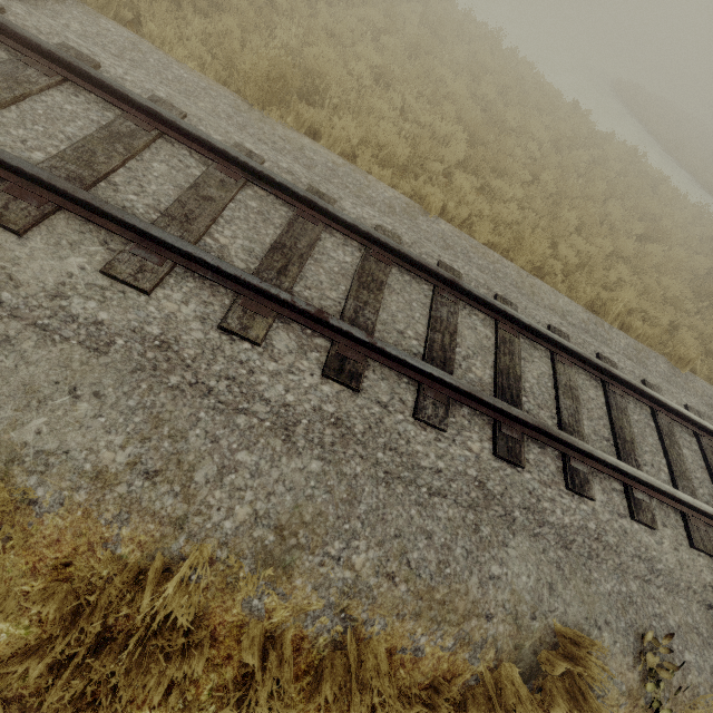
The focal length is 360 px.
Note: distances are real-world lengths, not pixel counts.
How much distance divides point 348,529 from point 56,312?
2.81 m

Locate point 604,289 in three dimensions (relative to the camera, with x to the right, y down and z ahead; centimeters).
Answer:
(593, -161, 852)

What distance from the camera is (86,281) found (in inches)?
111

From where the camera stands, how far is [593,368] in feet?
16.9

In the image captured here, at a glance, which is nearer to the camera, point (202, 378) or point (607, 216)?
point (202, 378)

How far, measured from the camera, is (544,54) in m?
23.6

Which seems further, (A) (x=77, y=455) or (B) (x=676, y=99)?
(B) (x=676, y=99)

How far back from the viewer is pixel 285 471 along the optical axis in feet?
9.52

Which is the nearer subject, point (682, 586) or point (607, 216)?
point (682, 586)

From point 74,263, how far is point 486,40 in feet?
60.3

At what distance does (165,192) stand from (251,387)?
2230 millimetres

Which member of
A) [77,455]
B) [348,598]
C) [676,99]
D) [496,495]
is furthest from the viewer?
[676,99]

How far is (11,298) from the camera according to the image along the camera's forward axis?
2621 millimetres

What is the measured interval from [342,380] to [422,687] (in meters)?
2.63

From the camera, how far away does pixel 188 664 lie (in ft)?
7.54

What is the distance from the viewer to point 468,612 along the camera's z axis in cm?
301

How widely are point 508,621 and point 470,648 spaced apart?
1.39ft

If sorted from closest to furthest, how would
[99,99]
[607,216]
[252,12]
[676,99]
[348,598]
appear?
1. [348,598]
2. [99,99]
3. [252,12]
4. [607,216]
5. [676,99]

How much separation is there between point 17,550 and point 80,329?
152cm

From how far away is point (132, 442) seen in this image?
8.38 feet

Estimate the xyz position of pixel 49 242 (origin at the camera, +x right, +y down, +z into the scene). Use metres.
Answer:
(-2.44, -0.91, 2.84)

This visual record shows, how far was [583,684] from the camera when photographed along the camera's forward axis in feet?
9.75
